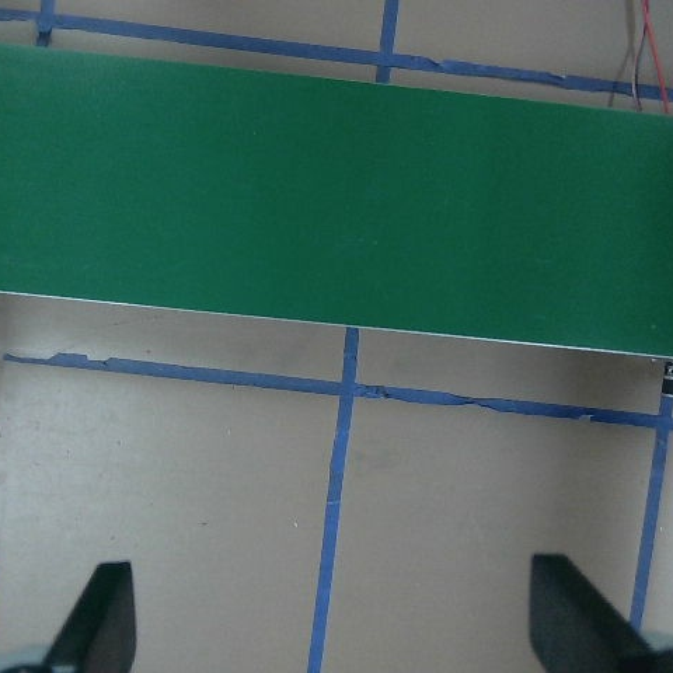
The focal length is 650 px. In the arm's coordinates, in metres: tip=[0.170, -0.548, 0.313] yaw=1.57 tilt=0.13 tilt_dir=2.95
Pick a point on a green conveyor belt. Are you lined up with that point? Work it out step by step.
Green conveyor belt: pixel (250, 168)
Going straight down, the gripper lands at: (287, 422)
Gap right in the image: about -0.021 m
Gap up in the image: about 0.166 m
Image right, in the arm's axes = (cos(yaw), sin(yaw)) = (cos(1.57), sin(1.57)) = (0.001, 1.000)
Image up, in the arm's axes = (-sin(yaw), cos(yaw)) = (-1.000, 0.001)
Move = gap right * image right + gap up * image up = -0.021 * (0.001, 1.000) + 0.166 * (-1.000, 0.001) = (-0.166, -0.021) m
New position = tip + move = (0.170, -0.548) + (-0.166, -0.021) = (0.004, -0.569) m
Distance to move = sqrt((-0.166)^2 + (-0.021)^2) = 0.167 m
Lined up (within 0.02 m)? 0.167 >= 0.02, so no
